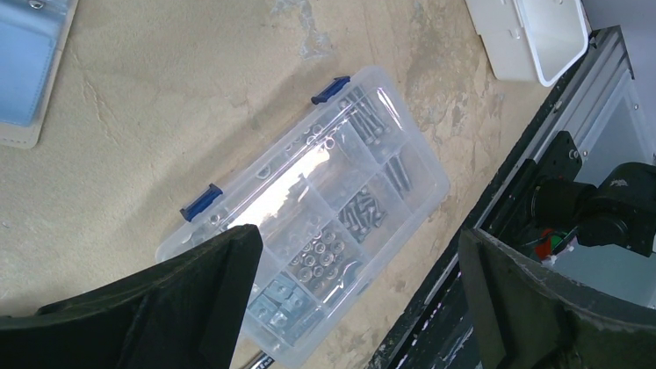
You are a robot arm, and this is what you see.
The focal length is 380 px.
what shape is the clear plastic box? rectangular with rounded corners
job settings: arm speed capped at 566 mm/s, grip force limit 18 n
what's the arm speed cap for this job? the arm speed is capped at 566 mm/s.
Am I, at my fingertips, closer than 460 mm to the point at pixel 25,55? (yes/no) Yes
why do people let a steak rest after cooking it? resting helps the meat hold on to its juices so fewer run out when you cut it.
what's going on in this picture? a robot gripper is over a worn surface with a clear compartment box of small metal hardware, a white bin and part of a blue item nearby.
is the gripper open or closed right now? it's open
